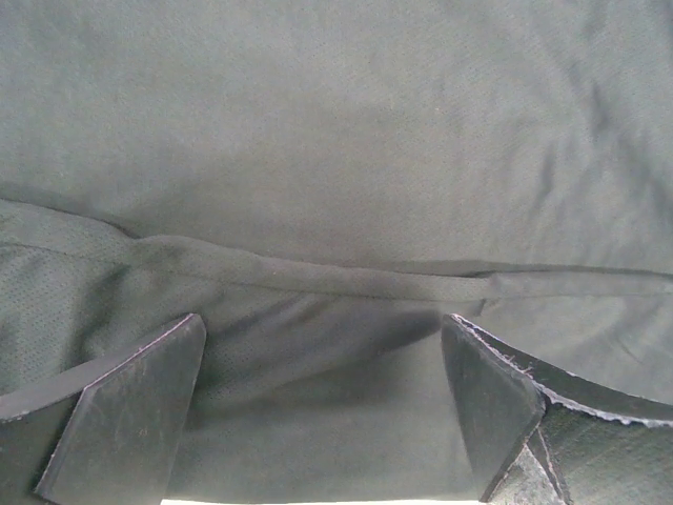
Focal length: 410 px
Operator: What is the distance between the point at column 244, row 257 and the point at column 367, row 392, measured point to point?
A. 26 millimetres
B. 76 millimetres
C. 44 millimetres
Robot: B. 76 millimetres
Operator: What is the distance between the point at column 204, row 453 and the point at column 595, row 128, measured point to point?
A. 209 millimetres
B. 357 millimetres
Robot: A. 209 millimetres
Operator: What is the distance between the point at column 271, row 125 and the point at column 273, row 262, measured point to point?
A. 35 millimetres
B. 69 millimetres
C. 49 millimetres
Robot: C. 49 millimetres
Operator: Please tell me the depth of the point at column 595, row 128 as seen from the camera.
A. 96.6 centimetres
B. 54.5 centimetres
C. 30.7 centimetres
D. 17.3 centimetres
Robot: D. 17.3 centimetres
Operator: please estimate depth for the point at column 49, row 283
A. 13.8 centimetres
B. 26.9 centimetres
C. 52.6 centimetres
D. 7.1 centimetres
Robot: A. 13.8 centimetres
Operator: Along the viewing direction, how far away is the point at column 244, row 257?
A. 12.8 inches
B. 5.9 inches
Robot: B. 5.9 inches
